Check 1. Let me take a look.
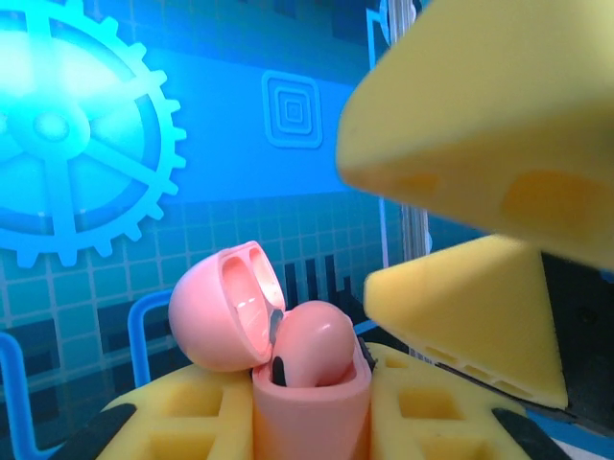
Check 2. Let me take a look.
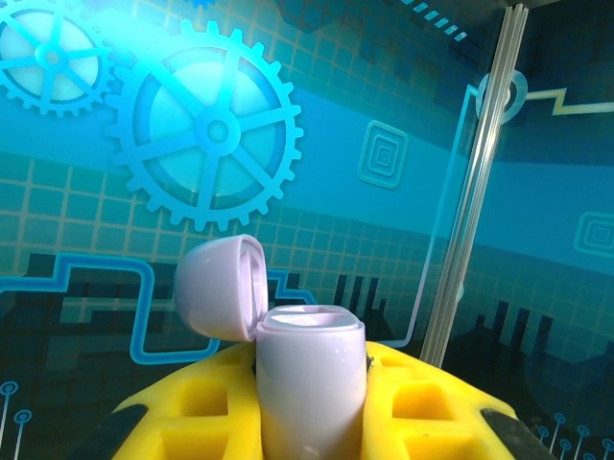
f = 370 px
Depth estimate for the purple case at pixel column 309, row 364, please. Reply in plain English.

6.3 centimetres or so.

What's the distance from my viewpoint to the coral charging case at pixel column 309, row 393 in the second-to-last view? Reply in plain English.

It's about 6.6 centimetres away.

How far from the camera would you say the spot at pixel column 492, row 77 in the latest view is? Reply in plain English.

83.5 centimetres from the camera.

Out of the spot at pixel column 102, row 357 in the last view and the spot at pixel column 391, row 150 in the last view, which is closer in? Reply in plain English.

Closer: the spot at pixel column 102, row 357 in the last view

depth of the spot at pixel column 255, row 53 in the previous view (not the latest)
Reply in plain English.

54.7 centimetres, roughly.

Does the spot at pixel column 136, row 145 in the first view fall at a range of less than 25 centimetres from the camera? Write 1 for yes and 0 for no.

0

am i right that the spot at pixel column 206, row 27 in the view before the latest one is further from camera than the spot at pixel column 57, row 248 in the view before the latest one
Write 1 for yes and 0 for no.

1

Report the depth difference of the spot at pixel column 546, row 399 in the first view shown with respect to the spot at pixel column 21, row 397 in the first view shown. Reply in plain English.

-26.3 centimetres, approximately.

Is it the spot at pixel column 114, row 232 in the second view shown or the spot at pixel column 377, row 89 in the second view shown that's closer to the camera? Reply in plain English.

It's the spot at pixel column 114, row 232 in the second view shown.

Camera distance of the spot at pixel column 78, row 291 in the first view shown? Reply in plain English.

I'd estimate 40.1 centimetres.

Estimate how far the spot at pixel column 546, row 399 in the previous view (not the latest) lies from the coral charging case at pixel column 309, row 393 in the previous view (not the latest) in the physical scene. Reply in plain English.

Estimated: 7.9 centimetres.

